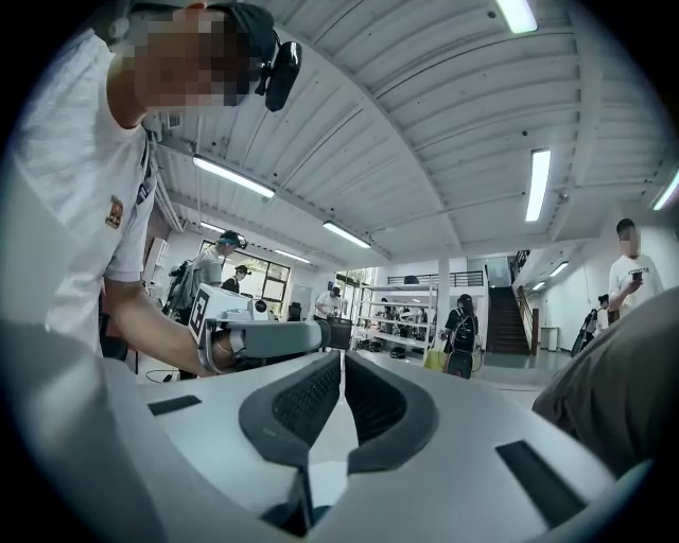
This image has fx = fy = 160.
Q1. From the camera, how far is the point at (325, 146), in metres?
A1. I'd estimate 1.683 metres.

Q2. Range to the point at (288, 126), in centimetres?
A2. Around 141.5 centimetres.

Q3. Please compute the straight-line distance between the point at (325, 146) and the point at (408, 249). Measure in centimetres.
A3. ~326.4 centimetres

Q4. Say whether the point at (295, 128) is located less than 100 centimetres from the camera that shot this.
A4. no

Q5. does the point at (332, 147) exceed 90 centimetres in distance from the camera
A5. yes

